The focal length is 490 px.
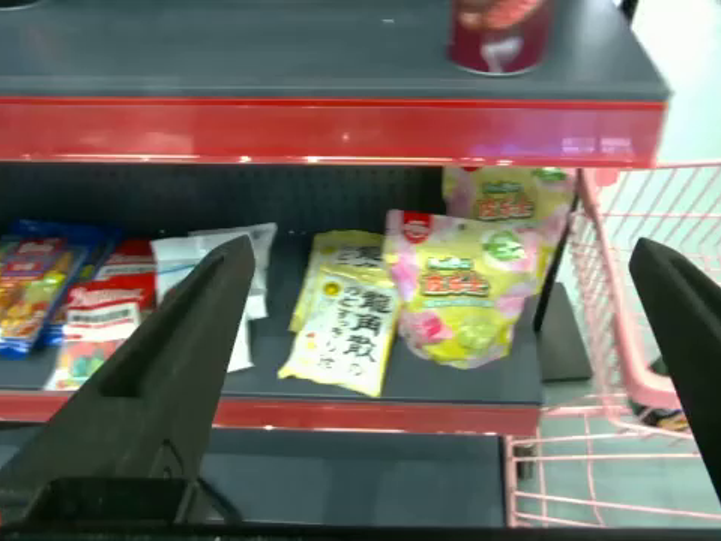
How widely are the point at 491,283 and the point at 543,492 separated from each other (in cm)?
64.4

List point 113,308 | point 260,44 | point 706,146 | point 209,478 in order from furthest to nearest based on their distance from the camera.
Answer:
point 706,146, point 209,478, point 113,308, point 260,44

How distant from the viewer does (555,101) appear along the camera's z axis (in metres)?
0.293

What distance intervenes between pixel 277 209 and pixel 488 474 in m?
0.624

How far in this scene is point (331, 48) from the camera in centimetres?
35.0

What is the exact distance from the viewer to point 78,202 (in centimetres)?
81.4

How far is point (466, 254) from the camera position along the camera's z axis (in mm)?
547

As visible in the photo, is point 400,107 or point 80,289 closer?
point 400,107

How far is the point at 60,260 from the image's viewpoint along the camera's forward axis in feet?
2.575

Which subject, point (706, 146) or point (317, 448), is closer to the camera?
point (317, 448)

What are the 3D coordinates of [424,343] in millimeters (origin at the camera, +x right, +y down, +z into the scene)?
(82, 95, 630)

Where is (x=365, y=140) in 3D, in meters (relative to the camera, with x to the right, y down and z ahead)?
(0.004, -0.082, 0.313)

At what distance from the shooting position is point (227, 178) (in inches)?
29.51

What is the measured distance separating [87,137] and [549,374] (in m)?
1.050

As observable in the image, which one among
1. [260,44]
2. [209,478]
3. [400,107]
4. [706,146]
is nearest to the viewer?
[400,107]

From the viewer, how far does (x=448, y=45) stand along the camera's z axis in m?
0.344

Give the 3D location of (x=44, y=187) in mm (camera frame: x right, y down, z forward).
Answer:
(-485, -129, 801)

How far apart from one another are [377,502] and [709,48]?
2.617 metres

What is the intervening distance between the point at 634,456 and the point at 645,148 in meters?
0.943

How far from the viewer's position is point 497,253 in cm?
53.2

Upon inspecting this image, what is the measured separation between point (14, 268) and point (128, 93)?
597mm

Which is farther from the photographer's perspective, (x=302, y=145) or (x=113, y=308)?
(x=113, y=308)

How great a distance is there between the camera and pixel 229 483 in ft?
3.183
